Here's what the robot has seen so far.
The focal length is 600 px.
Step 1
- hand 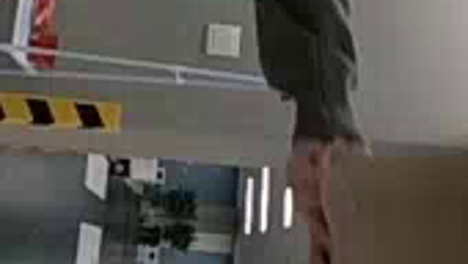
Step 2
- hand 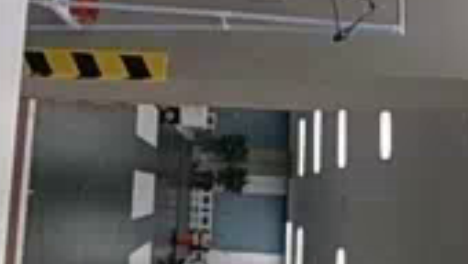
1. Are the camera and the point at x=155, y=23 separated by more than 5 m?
No.
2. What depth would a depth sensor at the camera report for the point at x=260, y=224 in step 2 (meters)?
10.93 m.
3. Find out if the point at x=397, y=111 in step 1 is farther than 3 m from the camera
No.
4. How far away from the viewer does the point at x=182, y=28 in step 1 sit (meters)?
2.29 m.
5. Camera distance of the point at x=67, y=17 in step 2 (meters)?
1.95 m.
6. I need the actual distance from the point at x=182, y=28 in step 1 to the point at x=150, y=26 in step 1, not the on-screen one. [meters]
0.13 m.
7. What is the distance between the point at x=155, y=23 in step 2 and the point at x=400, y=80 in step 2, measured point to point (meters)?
0.90 m.
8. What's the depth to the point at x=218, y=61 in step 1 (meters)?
2.27 m.
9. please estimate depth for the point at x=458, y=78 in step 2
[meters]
2.18 m.
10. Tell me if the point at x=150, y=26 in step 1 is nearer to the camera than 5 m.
Yes.
